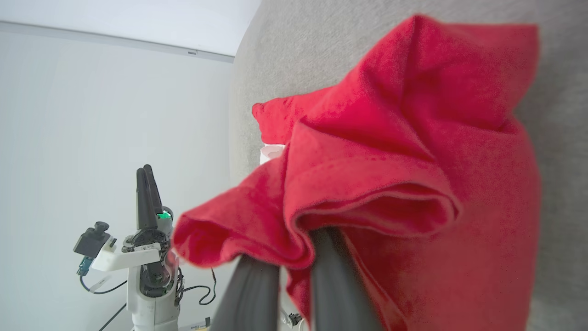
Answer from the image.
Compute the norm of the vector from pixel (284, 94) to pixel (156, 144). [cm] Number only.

74.7

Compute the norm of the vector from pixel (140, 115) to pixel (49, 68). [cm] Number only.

29.8

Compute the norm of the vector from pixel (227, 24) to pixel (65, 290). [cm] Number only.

107.7

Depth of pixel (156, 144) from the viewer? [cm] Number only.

86.6

